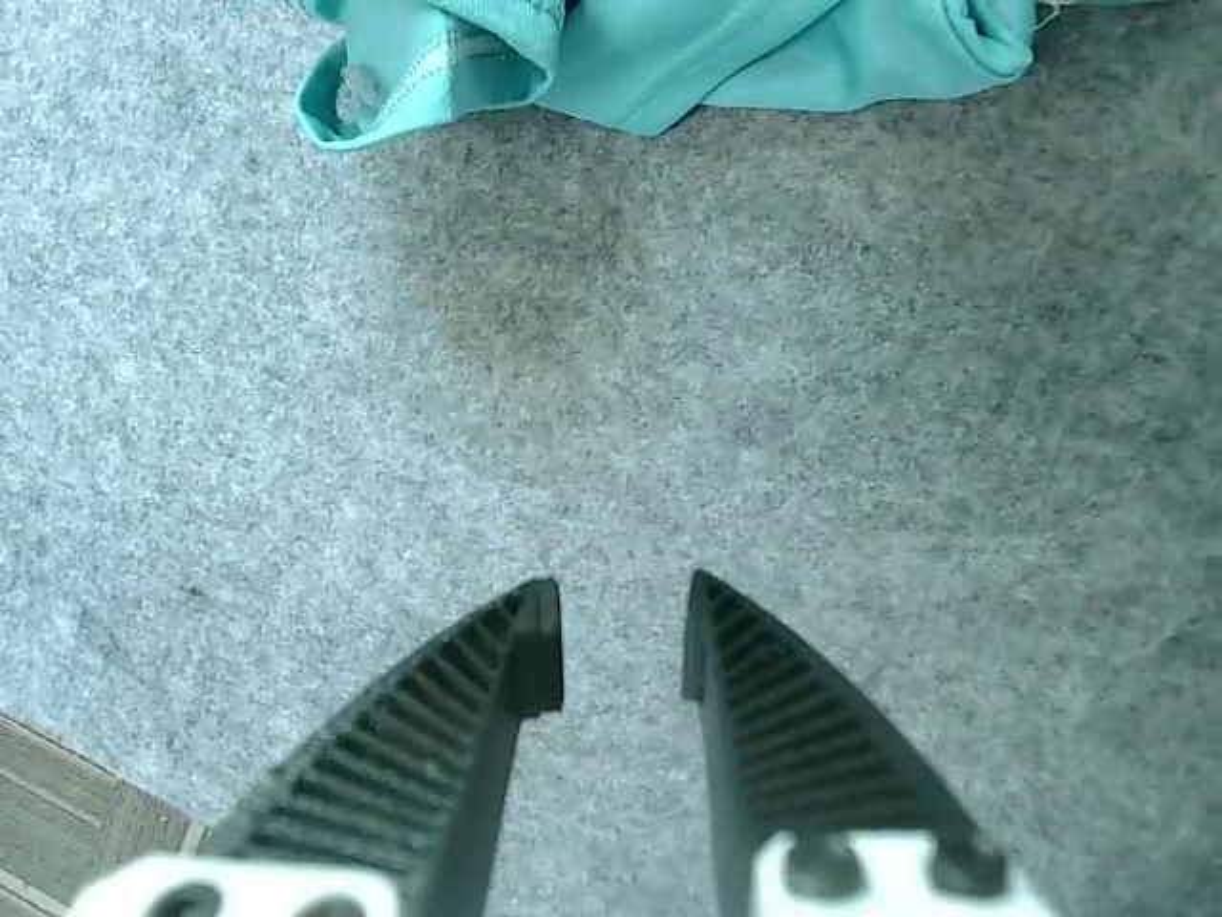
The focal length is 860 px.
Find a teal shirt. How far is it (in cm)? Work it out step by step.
Position in the image: (669, 46)
Edges: (308, 75), (1020, 75)
Size in the image = 1020 - 308 = 712 px
True size: about 16.9 cm
Distance from the camera = focal length * true size / size in the image = 860 * 16.9 / 712 = 20.4 cm
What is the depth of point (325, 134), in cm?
21.5
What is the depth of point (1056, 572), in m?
0.242
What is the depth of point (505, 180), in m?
0.264
